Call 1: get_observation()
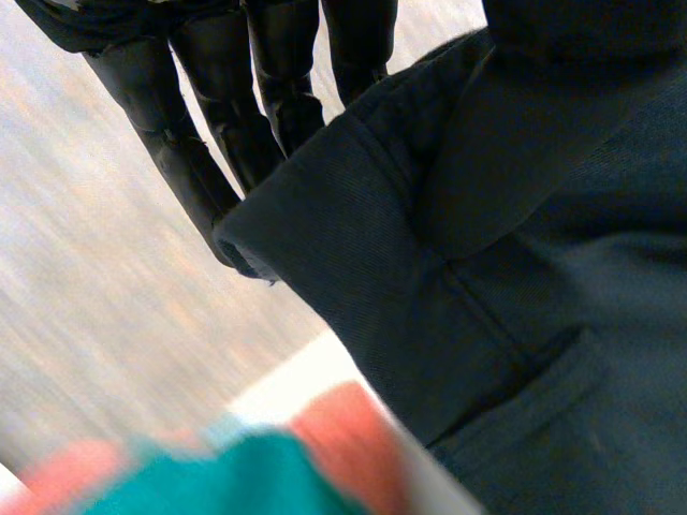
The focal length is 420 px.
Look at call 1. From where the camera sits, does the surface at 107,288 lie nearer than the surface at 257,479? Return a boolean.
False
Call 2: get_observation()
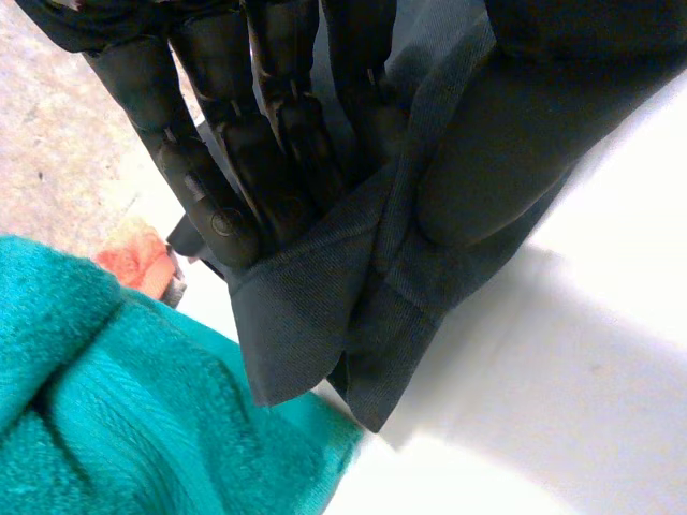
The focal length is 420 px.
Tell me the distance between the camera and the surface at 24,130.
About 48 cm.
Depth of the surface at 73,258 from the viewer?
About 20 cm.
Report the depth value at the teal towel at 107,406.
About 17 cm.
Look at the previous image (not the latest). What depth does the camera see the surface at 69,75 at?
About 45 cm.
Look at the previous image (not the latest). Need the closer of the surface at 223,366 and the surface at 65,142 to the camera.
The surface at 65,142.
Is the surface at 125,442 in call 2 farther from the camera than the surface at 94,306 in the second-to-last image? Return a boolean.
False
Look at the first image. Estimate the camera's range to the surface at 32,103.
About 44 cm.
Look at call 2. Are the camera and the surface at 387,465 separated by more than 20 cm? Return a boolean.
False
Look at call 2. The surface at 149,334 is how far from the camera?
About 19 cm.
